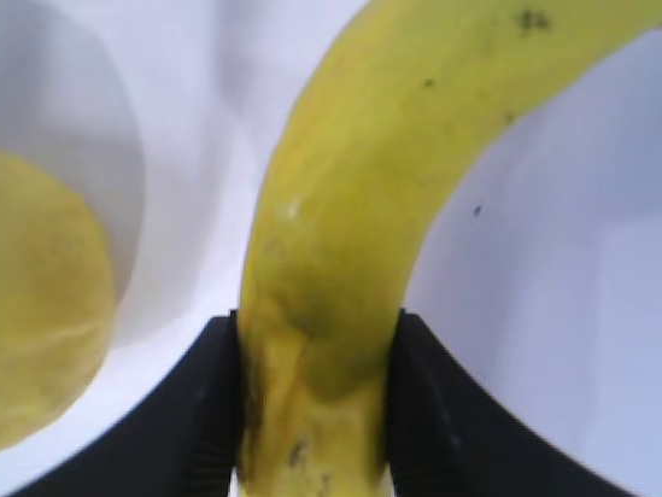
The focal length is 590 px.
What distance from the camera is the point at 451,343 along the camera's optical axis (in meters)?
0.170

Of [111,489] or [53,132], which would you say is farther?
[53,132]

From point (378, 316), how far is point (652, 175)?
0.095 metres

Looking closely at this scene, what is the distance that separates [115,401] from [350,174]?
0.420 feet

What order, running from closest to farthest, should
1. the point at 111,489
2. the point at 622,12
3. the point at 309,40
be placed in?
the point at 111,489
the point at 622,12
the point at 309,40

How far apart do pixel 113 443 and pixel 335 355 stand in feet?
0.125

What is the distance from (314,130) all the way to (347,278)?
0.081 ft

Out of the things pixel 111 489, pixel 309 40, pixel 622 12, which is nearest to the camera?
pixel 111 489

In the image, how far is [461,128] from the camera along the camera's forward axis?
93 millimetres

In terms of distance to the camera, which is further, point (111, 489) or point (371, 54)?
point (371, 54)

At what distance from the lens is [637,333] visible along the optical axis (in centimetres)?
16.5

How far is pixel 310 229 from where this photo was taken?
94 millimetres

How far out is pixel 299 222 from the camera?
0.310ft

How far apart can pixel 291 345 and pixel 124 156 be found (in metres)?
0.090

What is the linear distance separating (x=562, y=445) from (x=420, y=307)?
5.9 cm

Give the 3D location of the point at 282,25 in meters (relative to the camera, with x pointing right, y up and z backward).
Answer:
(-0.012, 0.057, -0.150)

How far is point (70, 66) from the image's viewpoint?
0.157 m

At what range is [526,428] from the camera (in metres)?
0.080

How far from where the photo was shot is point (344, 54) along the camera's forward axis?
0.096 m

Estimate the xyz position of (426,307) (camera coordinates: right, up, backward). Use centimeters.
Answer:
(2.7, -1.6, -16.7)

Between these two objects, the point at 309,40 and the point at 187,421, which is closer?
the point at 187,421

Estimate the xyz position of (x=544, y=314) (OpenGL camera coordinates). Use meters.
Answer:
(0.059, -0.018, -0.165)

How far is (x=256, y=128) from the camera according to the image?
0.517 feet
